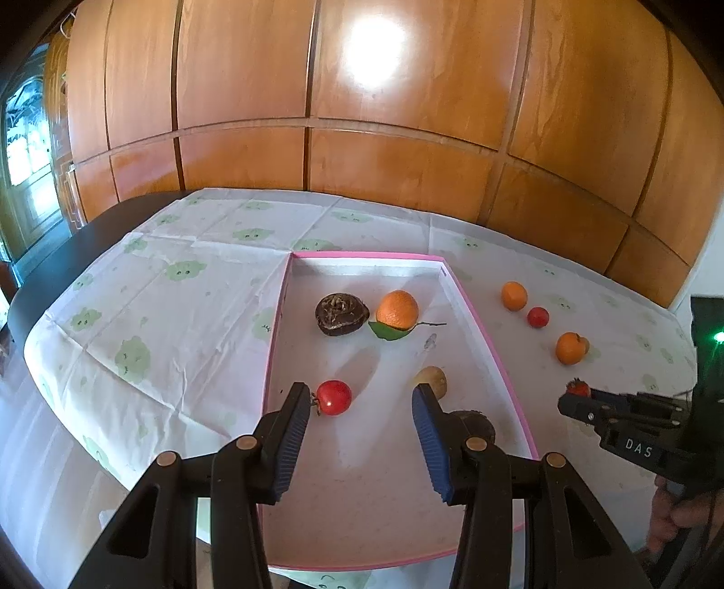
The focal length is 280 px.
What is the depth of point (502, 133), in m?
0.392
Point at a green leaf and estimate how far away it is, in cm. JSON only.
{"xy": [383, 332], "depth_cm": 25.6}
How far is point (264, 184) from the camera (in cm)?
56.7
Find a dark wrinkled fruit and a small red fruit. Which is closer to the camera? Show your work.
Dark wrinkled fruit: pixel (340, 313), depth ≈ 24.9 cm
Small red fruit: pixel (333, 397), depth ≈ 19.1 cm
Depths: 19.1 < 24.9
Closer: small red fruit
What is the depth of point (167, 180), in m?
0.583
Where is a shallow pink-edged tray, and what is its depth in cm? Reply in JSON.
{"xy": [360, 504], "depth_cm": 15.5}
